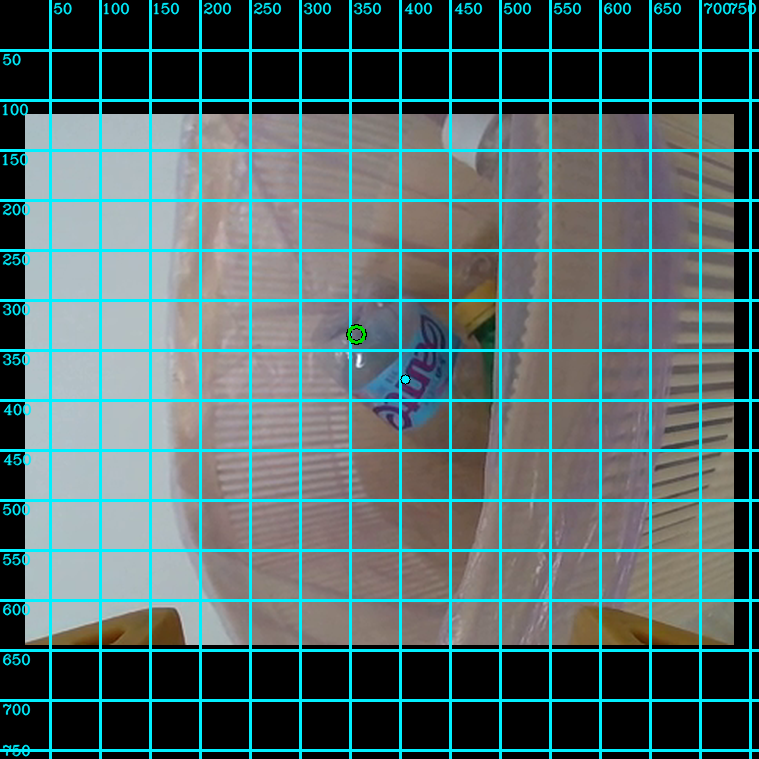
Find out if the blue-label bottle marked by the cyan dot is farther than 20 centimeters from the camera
Yes.
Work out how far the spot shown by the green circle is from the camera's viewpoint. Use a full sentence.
The estimated depth of the spot shown by the green circle from the camera is 32.5 centimeters.
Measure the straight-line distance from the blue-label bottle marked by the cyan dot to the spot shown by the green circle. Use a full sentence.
The distance separating the blue-label bottle marked by the cyan dot and the spot shown by the green circle is roughly 3.6 centimeters.
